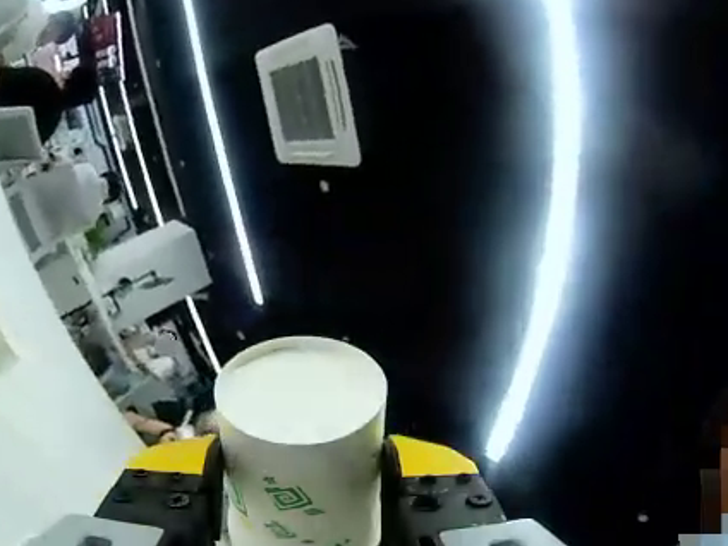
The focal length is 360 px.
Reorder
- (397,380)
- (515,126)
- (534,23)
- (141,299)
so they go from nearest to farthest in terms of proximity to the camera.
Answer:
(534,23) < (515,126) < (397,380) < (141,299)

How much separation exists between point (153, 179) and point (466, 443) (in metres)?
5.492

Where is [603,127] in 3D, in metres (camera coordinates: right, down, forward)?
(1.162, -0.668, 1.347)

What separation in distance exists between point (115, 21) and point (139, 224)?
3.666 meters

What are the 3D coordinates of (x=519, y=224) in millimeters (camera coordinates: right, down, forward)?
(874, -268, 1891)

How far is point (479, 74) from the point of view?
5.483ft

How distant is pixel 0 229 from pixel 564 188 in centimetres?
209.3

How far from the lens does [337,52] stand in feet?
6.597

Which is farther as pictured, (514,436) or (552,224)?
(514,436)

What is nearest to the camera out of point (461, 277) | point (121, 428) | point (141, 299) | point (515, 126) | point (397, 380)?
point (121, 428)

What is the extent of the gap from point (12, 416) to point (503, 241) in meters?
2.165

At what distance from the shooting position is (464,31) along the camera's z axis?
62.73 inches

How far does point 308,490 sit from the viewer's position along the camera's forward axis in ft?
0.292

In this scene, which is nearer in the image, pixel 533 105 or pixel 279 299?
pixel 533 105

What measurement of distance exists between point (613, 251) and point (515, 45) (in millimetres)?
1130

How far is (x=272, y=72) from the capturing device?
2.479 meters

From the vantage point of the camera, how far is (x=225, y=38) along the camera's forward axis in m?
2.830

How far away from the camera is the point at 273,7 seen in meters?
2.300

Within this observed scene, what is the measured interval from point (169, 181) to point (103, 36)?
3286 millimetres

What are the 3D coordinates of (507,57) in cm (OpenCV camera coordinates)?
(77.5, -108.2, 152.2)

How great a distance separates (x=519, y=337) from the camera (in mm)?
2146

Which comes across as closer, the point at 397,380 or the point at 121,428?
the point at 121,428

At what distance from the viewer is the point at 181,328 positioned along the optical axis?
488.9cm
